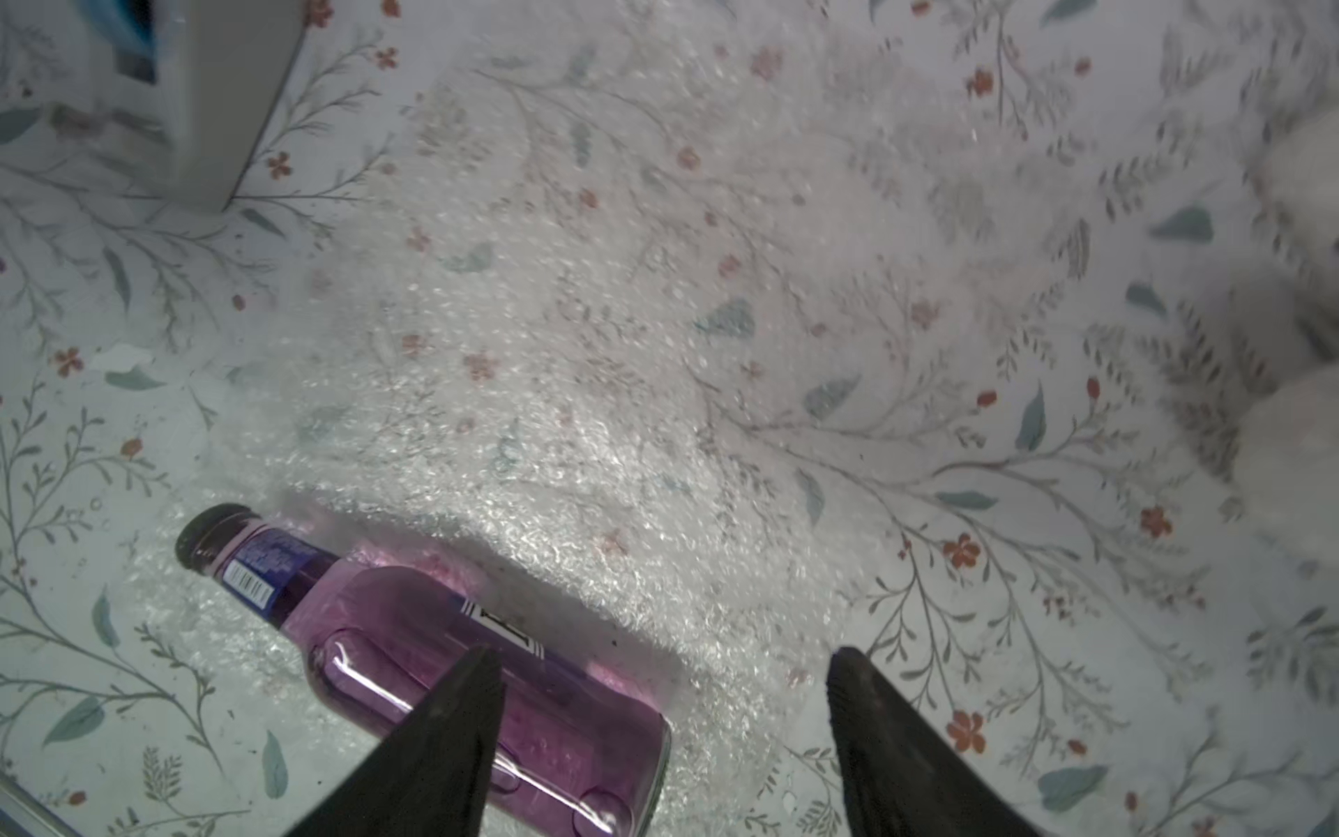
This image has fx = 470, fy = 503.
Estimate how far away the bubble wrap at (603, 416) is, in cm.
23.0
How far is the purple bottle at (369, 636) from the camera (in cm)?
18.5
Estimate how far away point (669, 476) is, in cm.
22.6
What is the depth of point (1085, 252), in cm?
22.9
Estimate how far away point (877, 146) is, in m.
0.235
